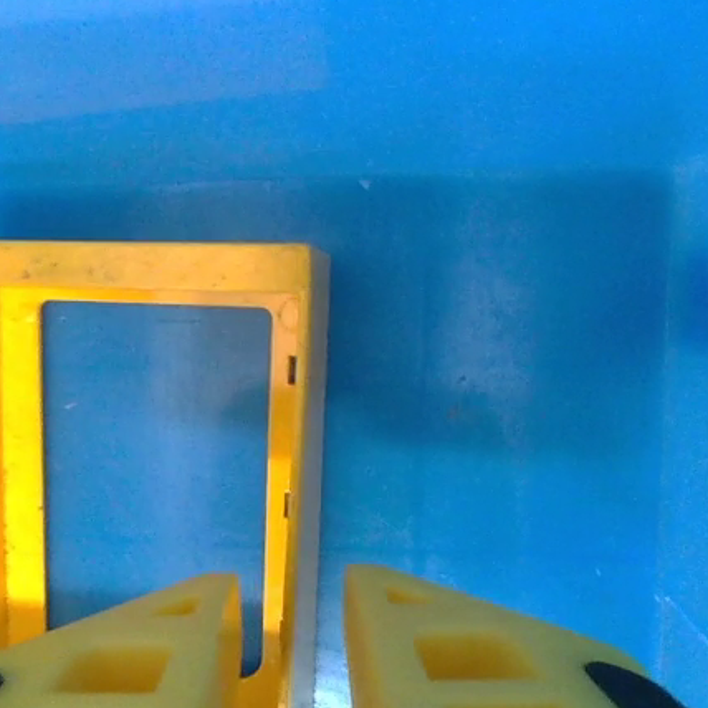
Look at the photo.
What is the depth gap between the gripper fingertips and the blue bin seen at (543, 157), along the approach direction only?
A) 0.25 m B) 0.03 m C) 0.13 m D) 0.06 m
B
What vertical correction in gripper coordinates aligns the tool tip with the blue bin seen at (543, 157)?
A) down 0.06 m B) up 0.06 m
B
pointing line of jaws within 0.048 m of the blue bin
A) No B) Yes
A
